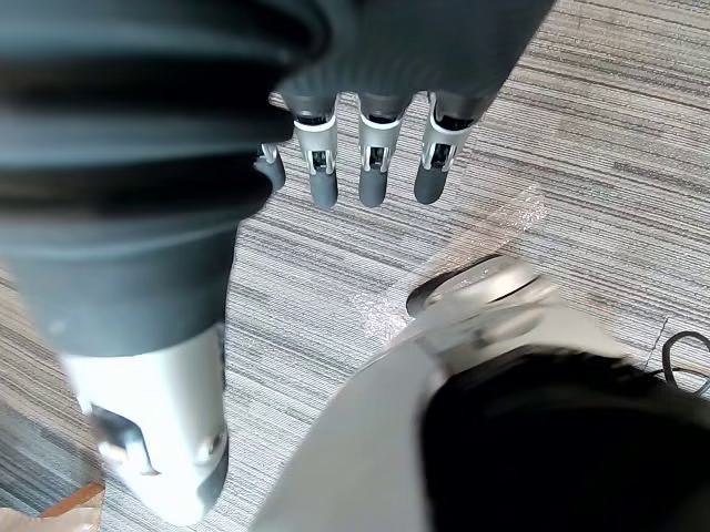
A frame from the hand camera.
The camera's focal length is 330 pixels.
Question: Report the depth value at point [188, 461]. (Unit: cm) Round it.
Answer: 8 cm

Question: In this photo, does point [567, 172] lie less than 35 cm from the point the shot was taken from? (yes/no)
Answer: no

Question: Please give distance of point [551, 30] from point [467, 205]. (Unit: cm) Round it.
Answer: 28 cm

